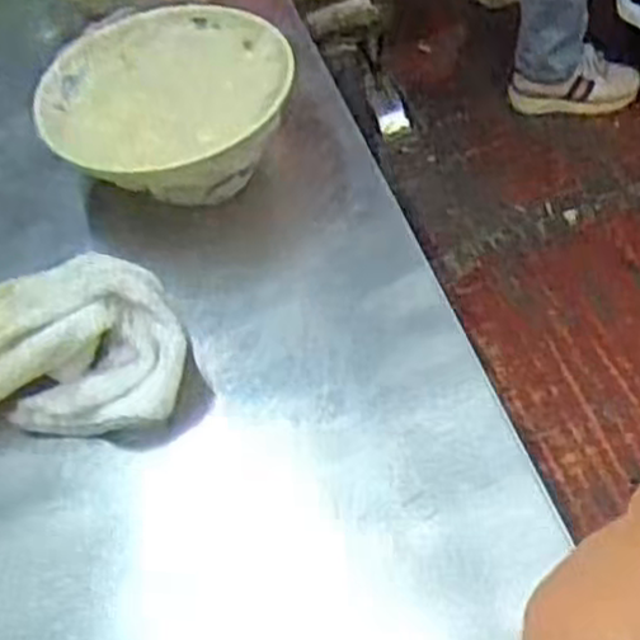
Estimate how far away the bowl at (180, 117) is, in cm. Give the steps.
Endpoints: (32, 105), (286, 105)
True size ≈ 17.7 cm
Size in the image = 286 - 32 = 254 px
Focal length ≈ 950 px
Distance = focal length · true size / size in the image = 950 · 17.7 / 254 = 66.2 cm
